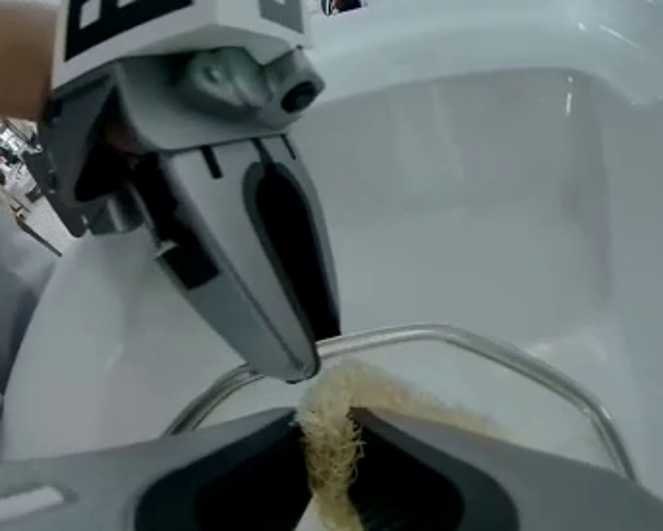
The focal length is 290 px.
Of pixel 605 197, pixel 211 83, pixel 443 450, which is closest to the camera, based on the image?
pixel 443 450

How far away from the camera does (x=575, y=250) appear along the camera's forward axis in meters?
0.206

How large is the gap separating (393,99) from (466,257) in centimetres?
14.4

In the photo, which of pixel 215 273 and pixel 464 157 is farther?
pixel 464 157

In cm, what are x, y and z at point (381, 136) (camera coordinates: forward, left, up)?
(22.2, -4.0, 10.4)

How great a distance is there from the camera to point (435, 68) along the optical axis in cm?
21.7

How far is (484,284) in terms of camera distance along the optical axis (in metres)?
0.223

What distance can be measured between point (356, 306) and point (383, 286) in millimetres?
29

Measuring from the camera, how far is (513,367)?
184 millimetres

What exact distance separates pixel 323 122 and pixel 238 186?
0.145m

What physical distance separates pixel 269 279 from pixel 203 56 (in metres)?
0.086

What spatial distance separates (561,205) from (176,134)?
0.283 meters

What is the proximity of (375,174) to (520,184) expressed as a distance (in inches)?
4.91

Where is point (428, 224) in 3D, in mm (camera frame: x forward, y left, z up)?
(254, -87, 37)

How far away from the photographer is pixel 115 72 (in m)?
0.067

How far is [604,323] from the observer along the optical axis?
0.562 ft

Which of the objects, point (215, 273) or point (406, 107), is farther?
point (406, 107)

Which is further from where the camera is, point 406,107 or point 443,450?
point 406,107

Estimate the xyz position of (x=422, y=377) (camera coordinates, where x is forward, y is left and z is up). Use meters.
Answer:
(0.204, -0.067, -0.084)

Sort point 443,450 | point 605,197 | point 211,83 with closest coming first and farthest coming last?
point 443,450
point 211,83
point 605,197

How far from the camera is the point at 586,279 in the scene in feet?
0.630

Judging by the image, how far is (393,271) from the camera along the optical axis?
25.4cm

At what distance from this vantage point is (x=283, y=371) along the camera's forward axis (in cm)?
11.7
